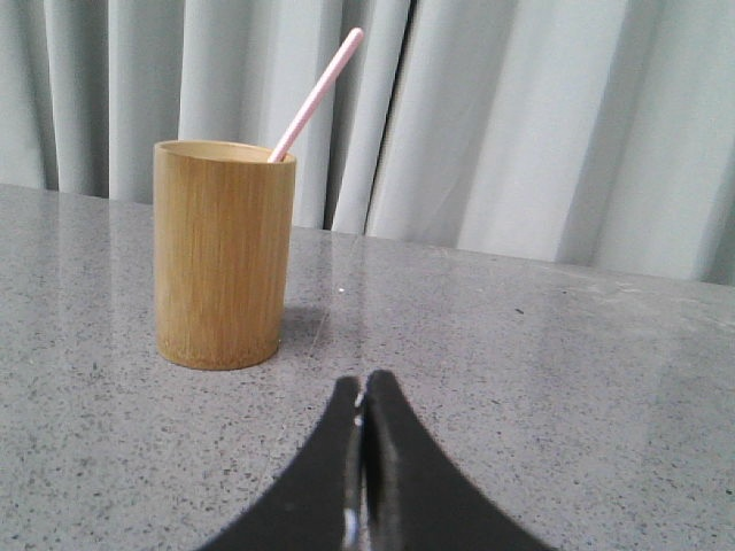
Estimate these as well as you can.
Can you estimate how long the tan bamboo cylinder holder at 223,201 is? I need it in mm. -> 148
I'm wondering whether the tan bamboo cylinder holder at 223,201 is less wide than 60 millimeters. -> no
Next: the tan bamboo cylinder holder at 223,201 or the pale pink chopstick at 356,35, which is closer to the camera? -> tan bamboo cylinder holder
